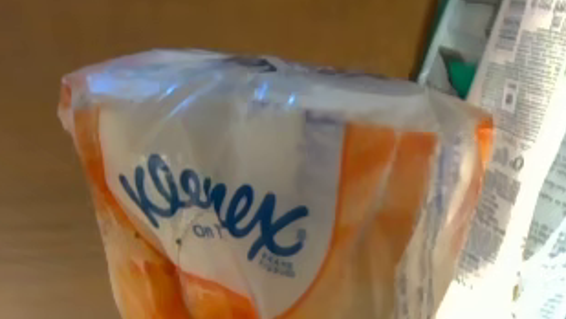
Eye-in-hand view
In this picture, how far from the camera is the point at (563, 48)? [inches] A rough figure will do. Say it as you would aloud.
Ten inches
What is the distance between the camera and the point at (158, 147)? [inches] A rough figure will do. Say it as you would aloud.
Three inches
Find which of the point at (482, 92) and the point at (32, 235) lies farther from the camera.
The point at (32, 235)
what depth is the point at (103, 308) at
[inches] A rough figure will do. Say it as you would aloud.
Fifteen inches
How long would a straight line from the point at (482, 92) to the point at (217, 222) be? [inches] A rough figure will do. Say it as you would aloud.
Ten inches
